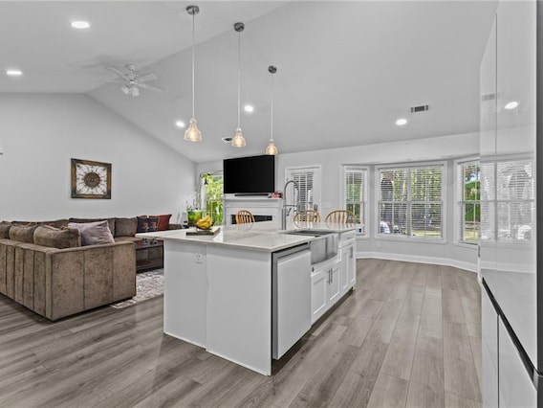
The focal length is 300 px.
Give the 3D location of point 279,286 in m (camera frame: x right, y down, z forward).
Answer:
(0.05, 0.58, 2.12)

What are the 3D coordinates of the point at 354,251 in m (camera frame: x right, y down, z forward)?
(1.07, 0.61, 3.96)

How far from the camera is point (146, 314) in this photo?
3.12 metres

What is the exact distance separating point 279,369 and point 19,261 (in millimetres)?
3099

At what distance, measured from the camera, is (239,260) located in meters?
2.18

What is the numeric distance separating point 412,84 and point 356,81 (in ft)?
2.50

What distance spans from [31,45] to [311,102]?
3.80 meters

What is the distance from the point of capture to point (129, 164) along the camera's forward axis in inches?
263

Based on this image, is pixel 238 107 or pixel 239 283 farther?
pixel 238 107

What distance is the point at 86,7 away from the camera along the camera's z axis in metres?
2.54

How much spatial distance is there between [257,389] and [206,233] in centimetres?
130

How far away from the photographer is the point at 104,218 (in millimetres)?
6083

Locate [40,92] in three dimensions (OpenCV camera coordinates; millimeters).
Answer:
(-3961, -1909, 5010)

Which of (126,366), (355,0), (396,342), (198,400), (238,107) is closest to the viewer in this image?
(198,400)

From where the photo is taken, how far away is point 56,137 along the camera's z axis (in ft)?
17.7

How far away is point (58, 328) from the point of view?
2.73 meters

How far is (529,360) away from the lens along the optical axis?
2.25ft

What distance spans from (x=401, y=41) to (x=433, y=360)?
3.37 meters

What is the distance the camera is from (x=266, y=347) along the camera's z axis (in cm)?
206

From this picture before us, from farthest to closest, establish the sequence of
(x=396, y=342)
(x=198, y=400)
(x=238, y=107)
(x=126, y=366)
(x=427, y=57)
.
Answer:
(x=238, y=107) > (x=427, y=57) > (x=396, y=342) > (x=126, y=366) > (x=198, y=400)

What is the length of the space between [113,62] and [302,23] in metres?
2.50

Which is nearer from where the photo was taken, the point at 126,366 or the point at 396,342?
the point at 126,366

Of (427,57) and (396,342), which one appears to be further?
(427,57)
